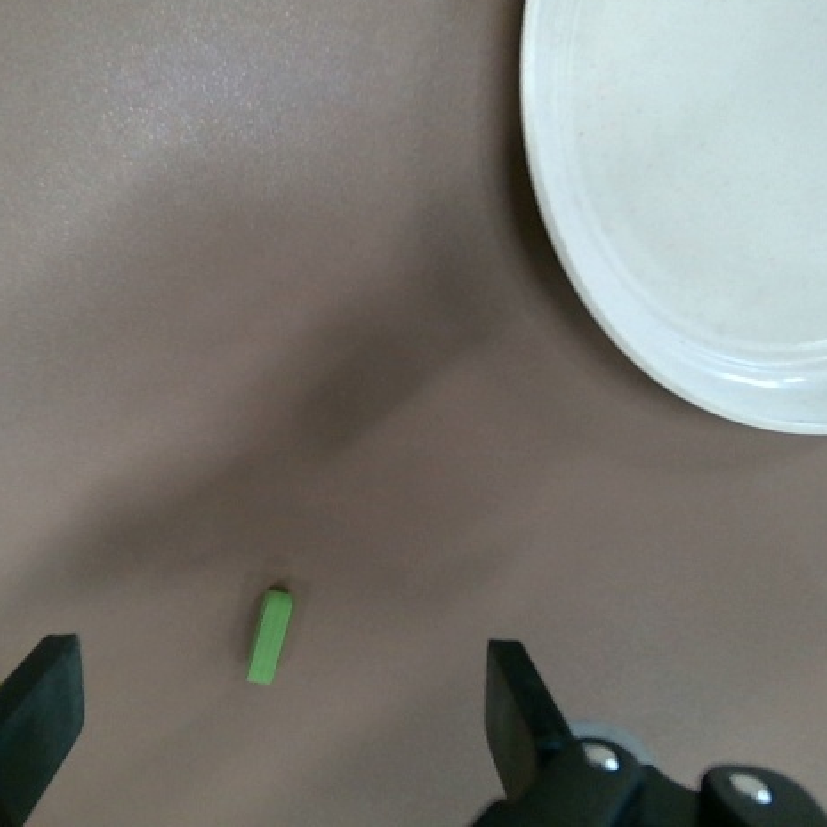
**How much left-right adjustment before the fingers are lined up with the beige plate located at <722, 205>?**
Roughly 12.0 cm right for the beige plate located at <722, 205>.

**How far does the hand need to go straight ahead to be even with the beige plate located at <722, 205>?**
3.9 cm ahead.

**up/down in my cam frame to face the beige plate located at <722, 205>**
Up, as the camera sees it.

